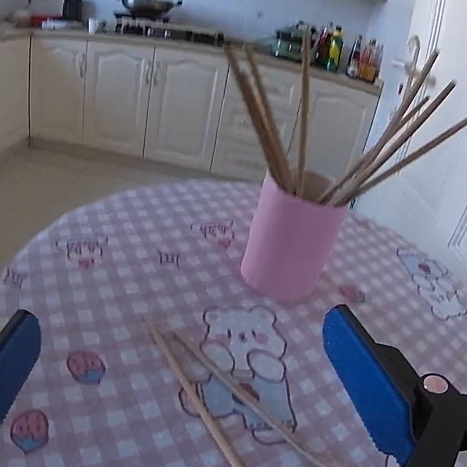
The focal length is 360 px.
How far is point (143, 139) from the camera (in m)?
2.08
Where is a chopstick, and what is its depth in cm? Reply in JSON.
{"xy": [210, 423], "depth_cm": 21.2}
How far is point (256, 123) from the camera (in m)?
0.25
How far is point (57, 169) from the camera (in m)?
2.01
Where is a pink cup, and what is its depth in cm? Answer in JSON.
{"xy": [292, 237], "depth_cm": 29.8}
